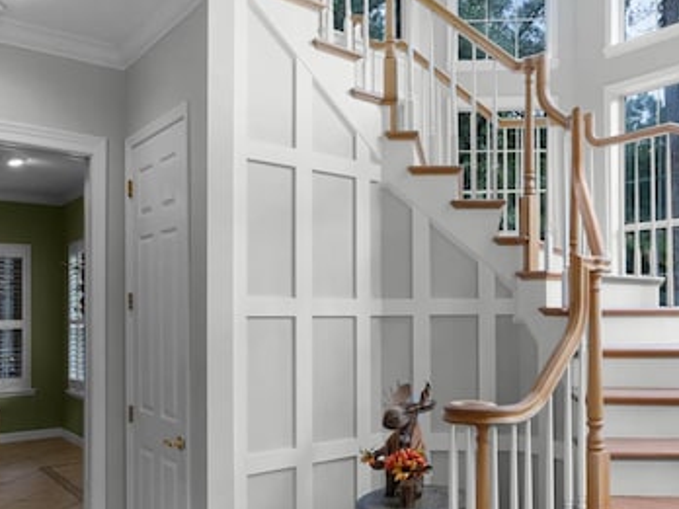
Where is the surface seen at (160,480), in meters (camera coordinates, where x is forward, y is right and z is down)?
(3.29, -0.87, 1.13)

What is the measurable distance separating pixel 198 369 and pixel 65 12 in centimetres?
183

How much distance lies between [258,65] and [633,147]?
333cm

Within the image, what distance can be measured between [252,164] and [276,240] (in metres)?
0.36

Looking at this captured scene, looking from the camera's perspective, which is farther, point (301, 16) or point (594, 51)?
point (594, 51)

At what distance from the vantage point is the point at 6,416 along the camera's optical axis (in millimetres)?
7993

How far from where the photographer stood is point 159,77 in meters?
3.47

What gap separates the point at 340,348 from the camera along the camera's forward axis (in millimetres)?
3293

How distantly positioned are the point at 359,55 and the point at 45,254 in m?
6.23

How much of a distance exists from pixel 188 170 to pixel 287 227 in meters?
0.50

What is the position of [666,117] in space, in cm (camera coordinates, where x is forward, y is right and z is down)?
(487, 258, -109)

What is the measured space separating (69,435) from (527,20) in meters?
6.90

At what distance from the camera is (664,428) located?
262cm

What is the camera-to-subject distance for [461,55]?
5552mm

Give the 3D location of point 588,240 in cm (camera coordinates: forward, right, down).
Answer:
(267, 107, -6)

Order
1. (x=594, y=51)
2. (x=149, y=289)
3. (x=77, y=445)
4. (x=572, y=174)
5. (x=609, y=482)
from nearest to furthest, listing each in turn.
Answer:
(x=609, y=482) → (x=572, y=174) → (x=149, y=289) → (x=594, y=51) → (x=77, y=445)

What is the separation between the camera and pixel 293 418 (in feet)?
10.2

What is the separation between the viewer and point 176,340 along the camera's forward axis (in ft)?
10.4

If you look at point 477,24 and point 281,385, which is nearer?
point 281,385

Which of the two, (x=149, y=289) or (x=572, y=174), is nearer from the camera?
(x=572, y=174)

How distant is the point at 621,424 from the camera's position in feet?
8.77

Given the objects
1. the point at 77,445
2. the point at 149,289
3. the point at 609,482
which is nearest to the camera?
the point at 609,482

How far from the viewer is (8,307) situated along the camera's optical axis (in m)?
8.19
